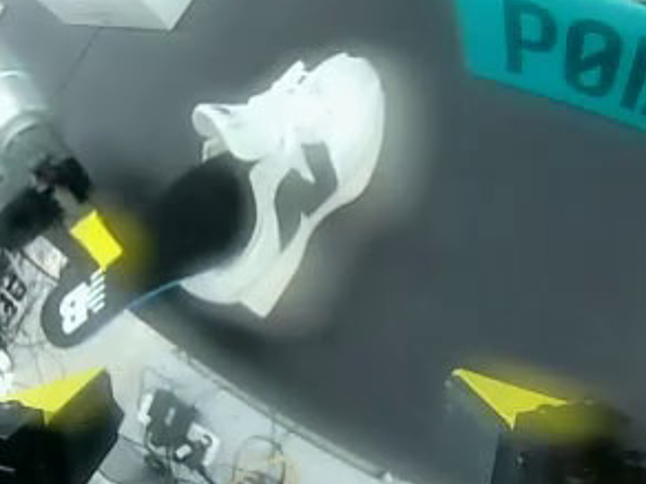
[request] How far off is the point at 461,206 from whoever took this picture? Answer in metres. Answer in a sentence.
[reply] Looking through the camera, the point at 461,206 is about 0.426 m away.
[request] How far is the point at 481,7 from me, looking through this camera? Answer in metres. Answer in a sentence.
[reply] The point at 481,7 has a depth from the camera of 0.351 m.
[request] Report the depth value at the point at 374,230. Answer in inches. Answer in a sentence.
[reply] The point at 374,230 has a depth from the camera of 17.7 in.
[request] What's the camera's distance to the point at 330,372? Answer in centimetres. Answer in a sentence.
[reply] In this image, the depth of the point at 330,372 is roughly 42.6 cm.
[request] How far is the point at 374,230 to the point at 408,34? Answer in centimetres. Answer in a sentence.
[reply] distance from the point at 374,230 to the point at 408,34 is roughly 24.0 cm
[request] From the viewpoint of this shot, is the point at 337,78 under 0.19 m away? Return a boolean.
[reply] False
